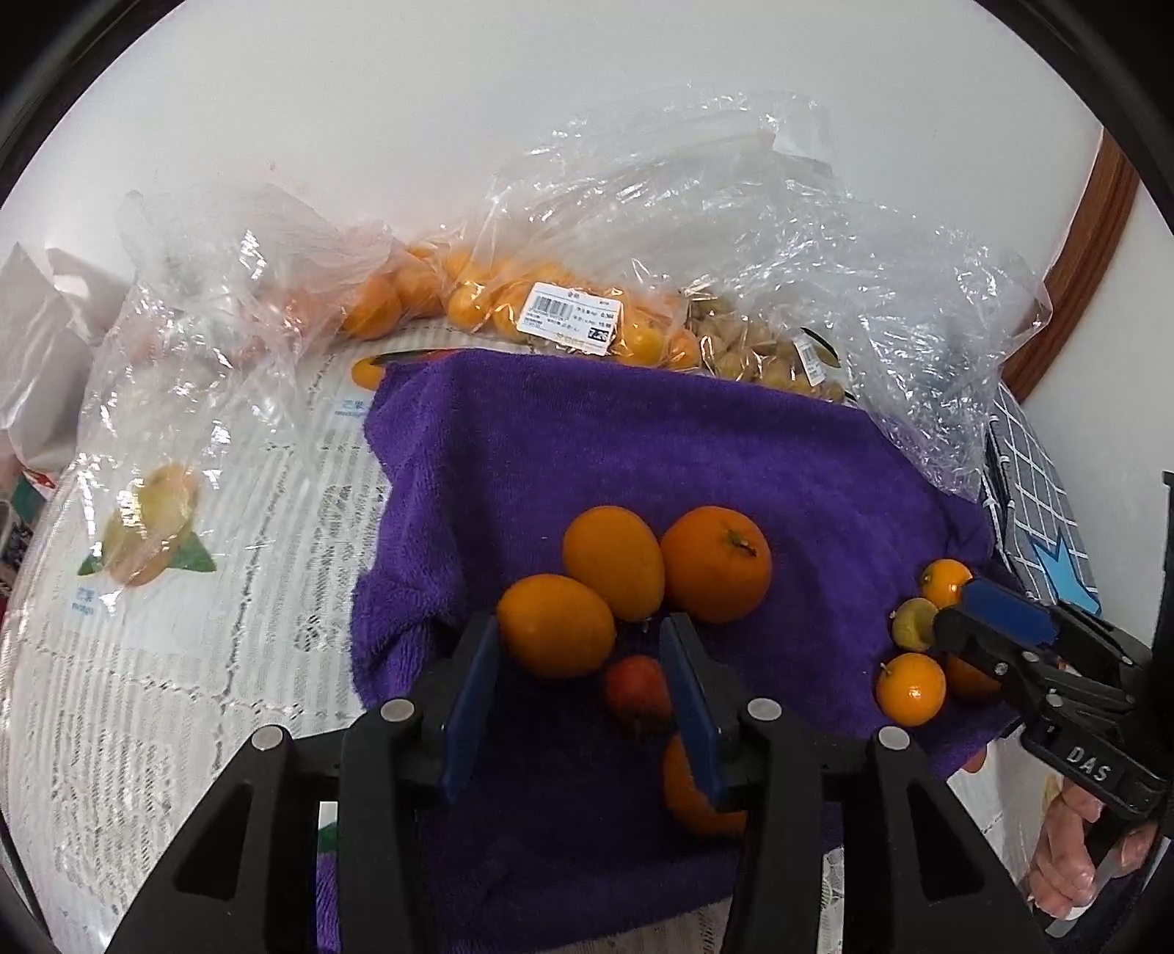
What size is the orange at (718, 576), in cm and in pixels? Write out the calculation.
True size ≈ 4.1 cm
Endpoints: (709, 506), (725, 622)
Size in pixels = sqrt((725 - 709)^2 + (622 - 506)^2) = 117 px
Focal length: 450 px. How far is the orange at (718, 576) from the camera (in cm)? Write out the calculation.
Depth = focal length * true size / size in pixels = 450 * 4.1 / 117 = 15.8 cm
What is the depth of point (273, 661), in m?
0.121
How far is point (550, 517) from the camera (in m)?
0.181
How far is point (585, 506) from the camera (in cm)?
18.8
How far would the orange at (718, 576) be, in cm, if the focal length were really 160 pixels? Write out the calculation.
Depth = focal length * true size / size in pixels = 160 * 4.1 / 117 = 5.6 cm
